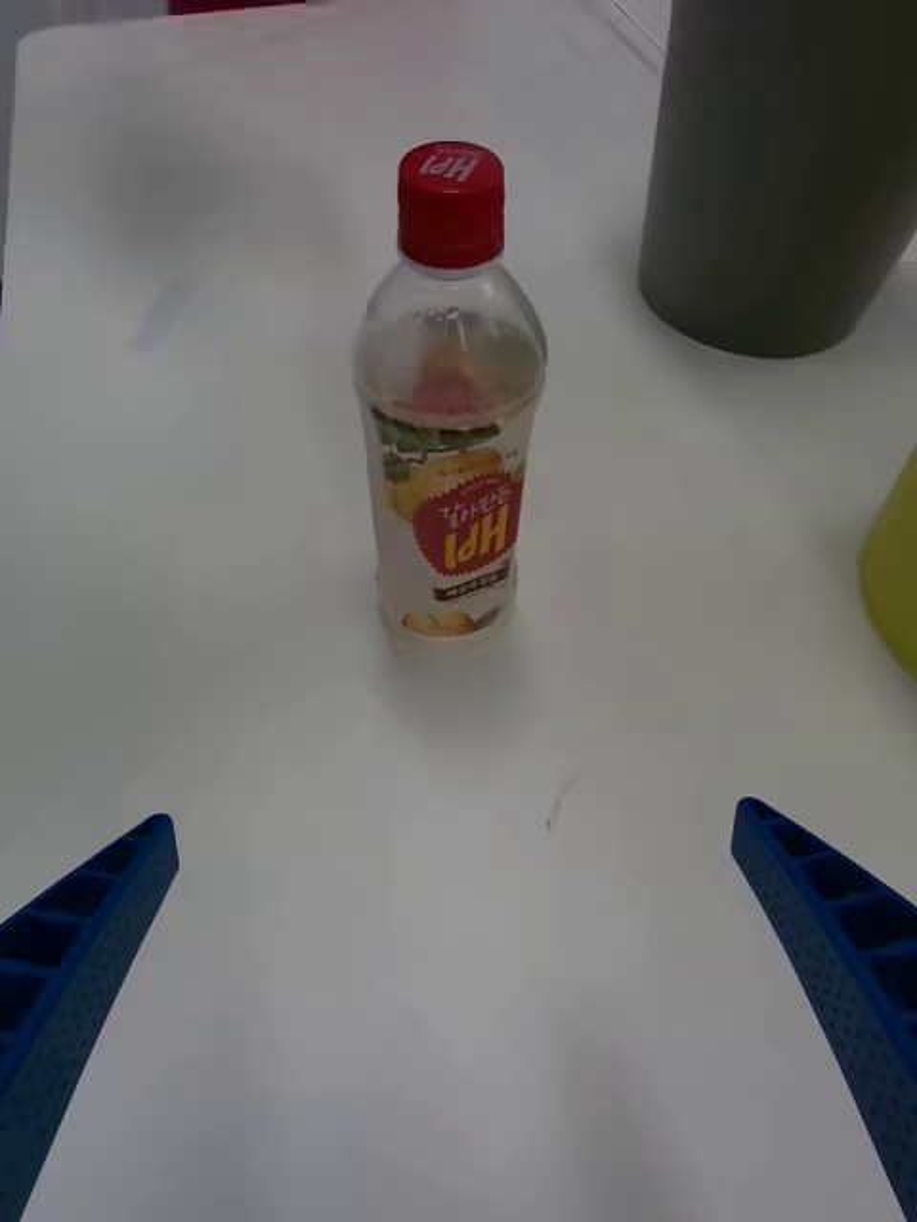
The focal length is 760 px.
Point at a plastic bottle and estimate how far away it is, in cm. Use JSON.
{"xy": [451, 400], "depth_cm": 23.6}
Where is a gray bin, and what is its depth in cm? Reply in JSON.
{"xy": [791, 170], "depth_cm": 38.7}
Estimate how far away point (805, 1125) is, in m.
0.26
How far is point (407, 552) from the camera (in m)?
0.30
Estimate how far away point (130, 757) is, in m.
0.32
